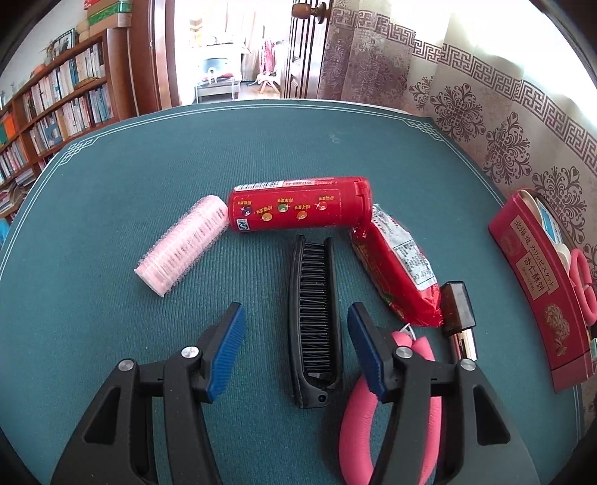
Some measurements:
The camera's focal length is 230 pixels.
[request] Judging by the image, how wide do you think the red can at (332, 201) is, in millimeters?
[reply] Looks like 30 mm.
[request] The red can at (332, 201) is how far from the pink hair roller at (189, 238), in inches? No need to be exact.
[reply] approx 3 in
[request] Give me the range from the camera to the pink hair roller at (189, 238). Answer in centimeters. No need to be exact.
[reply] Looks like 12 cm.
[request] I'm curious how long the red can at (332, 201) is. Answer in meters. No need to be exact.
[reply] Around 0.09 m, longest side.
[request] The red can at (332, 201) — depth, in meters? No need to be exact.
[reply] It's 0.13 m away.
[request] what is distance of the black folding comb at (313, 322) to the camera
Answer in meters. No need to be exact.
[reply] It's 0.11 m away.
